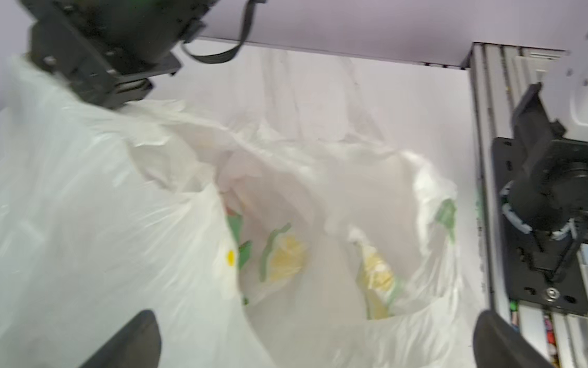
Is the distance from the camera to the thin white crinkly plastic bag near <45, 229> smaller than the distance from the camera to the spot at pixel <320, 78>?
yes
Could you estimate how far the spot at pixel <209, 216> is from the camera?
about 0.190 m
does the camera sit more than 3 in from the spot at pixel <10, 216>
yes
